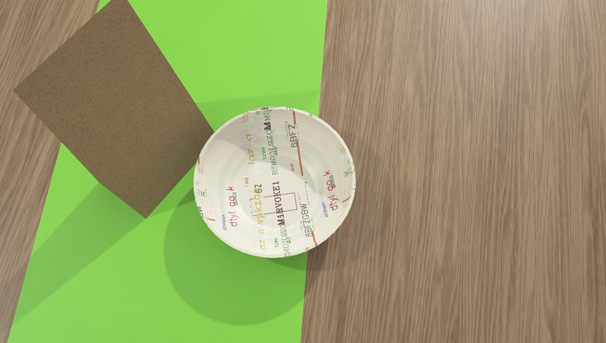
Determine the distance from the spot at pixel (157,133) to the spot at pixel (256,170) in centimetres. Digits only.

11.7

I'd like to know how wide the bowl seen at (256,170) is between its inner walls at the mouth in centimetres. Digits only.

16.3

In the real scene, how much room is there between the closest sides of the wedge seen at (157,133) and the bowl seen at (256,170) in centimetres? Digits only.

2.5

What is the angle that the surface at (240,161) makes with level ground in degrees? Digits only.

30

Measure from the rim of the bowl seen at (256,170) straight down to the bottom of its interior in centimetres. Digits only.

3.9

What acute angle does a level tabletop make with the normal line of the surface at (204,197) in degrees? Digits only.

35

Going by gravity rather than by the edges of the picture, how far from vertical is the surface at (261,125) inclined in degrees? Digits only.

43

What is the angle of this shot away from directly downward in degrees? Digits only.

22

